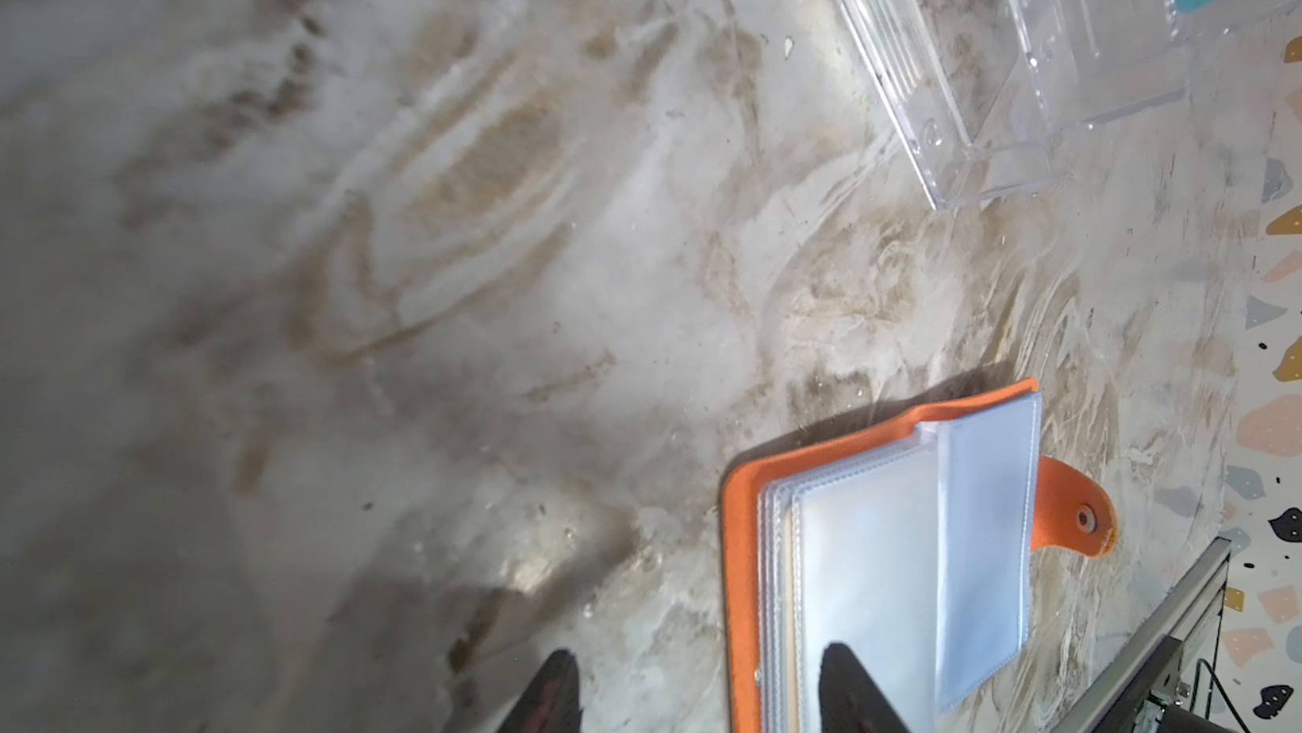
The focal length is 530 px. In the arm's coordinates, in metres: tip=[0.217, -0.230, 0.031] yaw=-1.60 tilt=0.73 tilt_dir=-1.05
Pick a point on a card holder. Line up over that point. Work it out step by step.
Card holder: pixel (739, 620)
Going straight down, the gripper lands at: (626, 628)
Offset right in the picture ≈ 0.028 m
Offset up in the picture ≈ -0.006 m
Picture right, in the arm's axes = (cos(yaw), sin(yaw)) = (cos(-1.60), sin(-1.60)) = (-0.029, -1.000)
Picture up, in the arm's axes = (-sin(yaw), cos(yaw)) = (1.000, -0.029)
Move = offset right × picture right + offset up × picture up = 0.028 × (-0.029, -1.000) + (-0.006) × (1.000, -0.029) = (-0.007, -0.028) m
New position = tip + move = (0.217, -0.230) + (-0.007, -0.028) = (0.210, -0.258) m
Distance to move = √((-0.007)² + (-0.028)²) = 0.029 m
Already lined up (within 0.02 m)? 0.029 ≥ 0.02, so no
